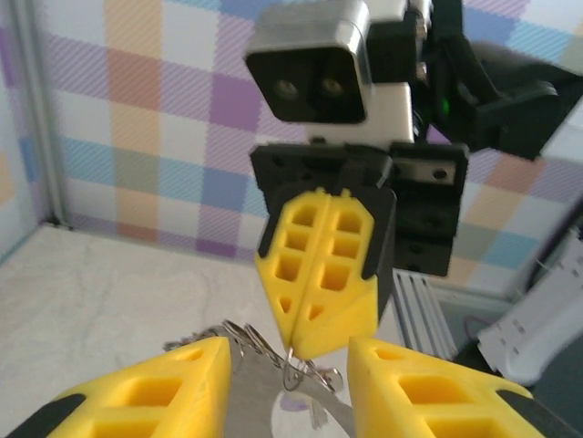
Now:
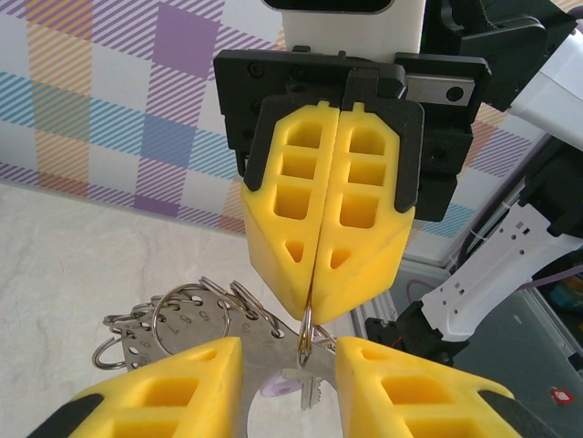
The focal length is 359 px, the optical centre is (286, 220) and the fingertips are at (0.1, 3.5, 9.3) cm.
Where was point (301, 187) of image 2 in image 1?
[295, 257]
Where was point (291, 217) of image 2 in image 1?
[285, 279]
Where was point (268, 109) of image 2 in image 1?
[280, 193]
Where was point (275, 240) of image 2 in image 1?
[272, 296]
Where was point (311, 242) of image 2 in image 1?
[297, 299]
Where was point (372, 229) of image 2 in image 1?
[341, 292]
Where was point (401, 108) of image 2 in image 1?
[377, 194]
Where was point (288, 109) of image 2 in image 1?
[293, 194]
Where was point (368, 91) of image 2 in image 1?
[354, 180]
